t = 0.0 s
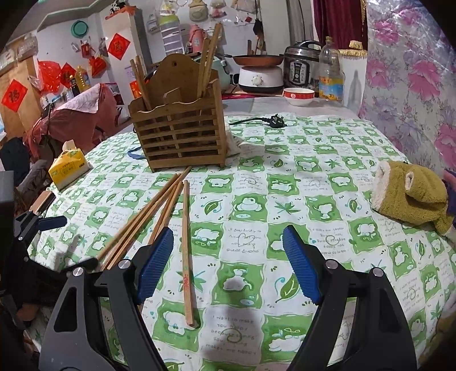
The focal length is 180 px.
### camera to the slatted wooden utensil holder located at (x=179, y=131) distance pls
257 mm.

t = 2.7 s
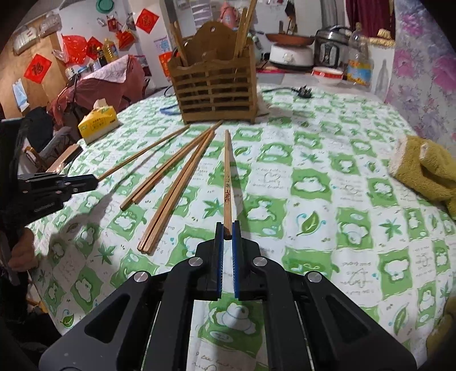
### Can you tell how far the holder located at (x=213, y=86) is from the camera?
About 263 mm from the camera.

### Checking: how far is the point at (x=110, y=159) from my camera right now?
It's 277 mm away.

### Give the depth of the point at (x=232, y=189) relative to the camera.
Roughly 184 mm.

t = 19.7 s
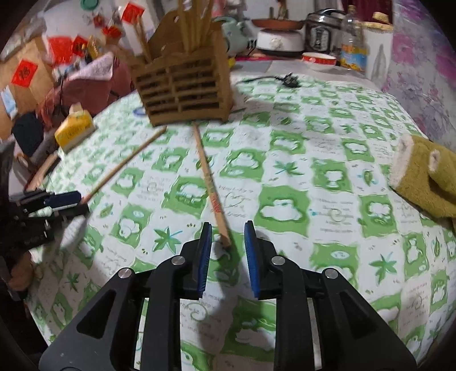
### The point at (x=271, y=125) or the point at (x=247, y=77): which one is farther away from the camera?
I'd go with the point at (x=247, y=77).

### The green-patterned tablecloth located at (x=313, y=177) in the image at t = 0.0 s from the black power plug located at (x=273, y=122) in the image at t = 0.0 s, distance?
Around 213 mm, point to point.

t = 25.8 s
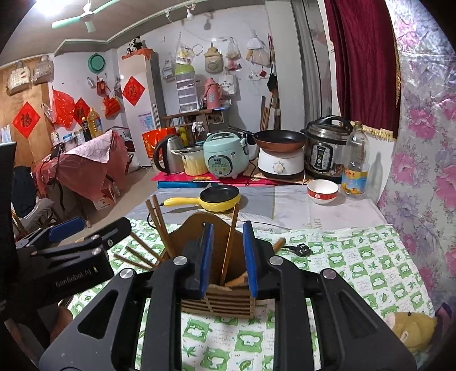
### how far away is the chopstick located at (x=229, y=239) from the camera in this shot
Maybe 234 mm.

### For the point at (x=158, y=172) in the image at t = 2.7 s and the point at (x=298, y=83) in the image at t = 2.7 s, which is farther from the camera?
the point at (x=298, y=83) in the image at t = 2.7 s

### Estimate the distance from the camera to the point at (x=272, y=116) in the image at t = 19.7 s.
It's about 241 mm away.

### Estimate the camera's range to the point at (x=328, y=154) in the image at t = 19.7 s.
I'd estimate 172 mm.

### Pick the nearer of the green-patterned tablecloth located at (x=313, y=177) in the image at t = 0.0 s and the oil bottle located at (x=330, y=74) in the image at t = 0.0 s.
It's the green-patterned tablecloth.

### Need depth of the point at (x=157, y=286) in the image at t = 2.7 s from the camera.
Looks like 62 mm.

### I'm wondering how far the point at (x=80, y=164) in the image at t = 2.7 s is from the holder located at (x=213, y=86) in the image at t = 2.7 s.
Estimated: 335 mm.

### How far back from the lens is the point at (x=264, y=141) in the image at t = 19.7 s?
Maybe 202 mm.

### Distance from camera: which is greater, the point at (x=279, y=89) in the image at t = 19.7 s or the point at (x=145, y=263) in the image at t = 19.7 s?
That would be the point at (x=279, y=89) in the image at t = 19.7 s.

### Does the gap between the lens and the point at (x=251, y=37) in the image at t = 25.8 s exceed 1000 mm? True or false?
True

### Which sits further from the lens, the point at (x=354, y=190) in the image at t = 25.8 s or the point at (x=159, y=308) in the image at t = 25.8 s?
The point at (x=354, y=190) in the image at t = 25.8 s is the farther one.

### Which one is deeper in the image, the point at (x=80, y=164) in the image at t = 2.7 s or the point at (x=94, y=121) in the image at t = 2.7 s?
The point at (x=94, y=121) in the image at t = 2.7 s is further.

